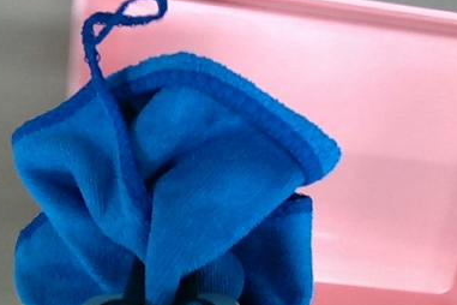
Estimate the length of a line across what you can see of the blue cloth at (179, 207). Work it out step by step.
Physical span: about 10.5 cm
Opposite edges: (41, 115), (311, 296)
Span in the image = sqrt((311 - 41)^2 + (296 - 115)^2) = 325 px
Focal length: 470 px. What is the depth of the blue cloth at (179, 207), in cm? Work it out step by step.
Distance = focal length * physical span / span in the image = 470 * 10.5 / 325 = 15.2 cm
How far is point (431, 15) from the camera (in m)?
0.252
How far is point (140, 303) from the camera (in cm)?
12.5
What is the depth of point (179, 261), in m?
0.124
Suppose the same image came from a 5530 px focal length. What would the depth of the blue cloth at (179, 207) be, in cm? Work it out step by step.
Distance = focal length * physical span / span in the image = 5530 * 10.5 / 325 = 178.7 cm
